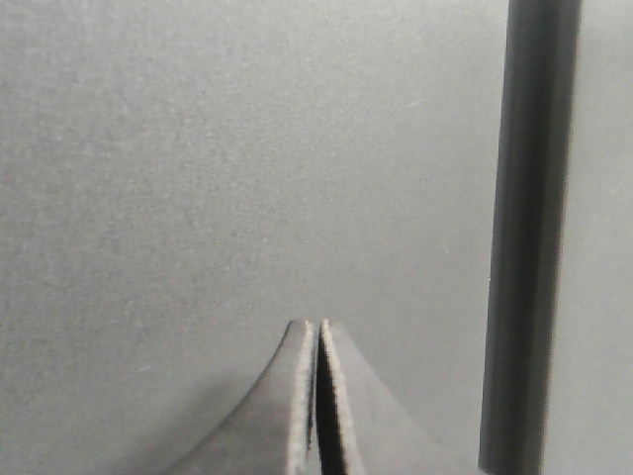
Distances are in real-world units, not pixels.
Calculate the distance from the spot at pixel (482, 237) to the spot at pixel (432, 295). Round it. 0.06 m.
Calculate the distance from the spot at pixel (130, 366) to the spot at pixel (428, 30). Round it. 0.20 m.
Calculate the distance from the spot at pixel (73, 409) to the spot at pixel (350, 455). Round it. 0.12 m.
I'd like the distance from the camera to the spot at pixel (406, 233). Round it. 0.25 m.
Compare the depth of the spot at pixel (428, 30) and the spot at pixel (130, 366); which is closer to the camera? The spot at pixel (130, 366).
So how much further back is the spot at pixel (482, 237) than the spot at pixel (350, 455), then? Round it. 0.25 m.
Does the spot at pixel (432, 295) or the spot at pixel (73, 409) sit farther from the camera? The spot at pixel (432, 295).
